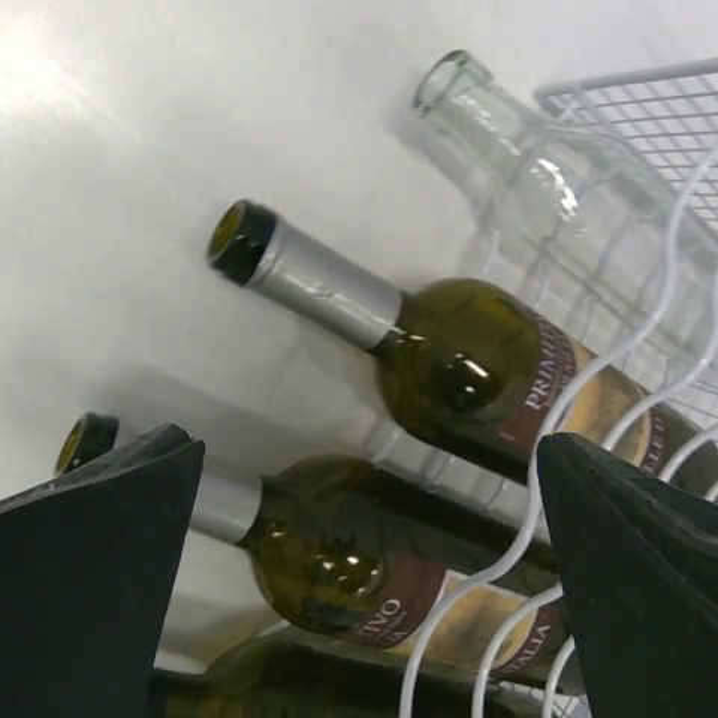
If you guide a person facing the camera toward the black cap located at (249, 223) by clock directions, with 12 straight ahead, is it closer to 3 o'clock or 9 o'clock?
3 o'clock
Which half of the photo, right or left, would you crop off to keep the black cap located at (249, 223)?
right
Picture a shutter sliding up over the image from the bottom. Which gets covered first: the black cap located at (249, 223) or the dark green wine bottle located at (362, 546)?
the dark green wine bottle
